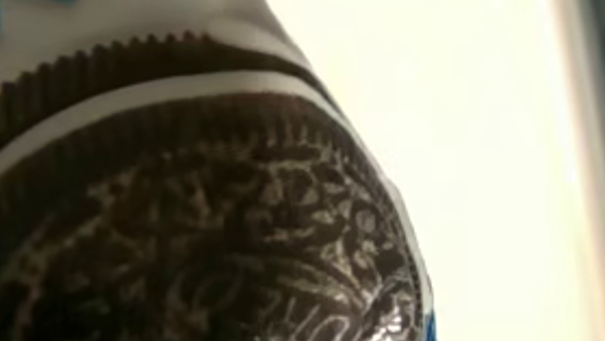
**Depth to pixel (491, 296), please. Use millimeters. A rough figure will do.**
Pixel (491, 296) appears at a camera distance of 596 millimetres.

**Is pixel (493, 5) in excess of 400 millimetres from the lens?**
yes

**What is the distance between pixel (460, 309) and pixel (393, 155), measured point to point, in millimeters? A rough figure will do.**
The direct distance between pixel (460, 309) and pixel (393, 155) works out to 148 millimetres.

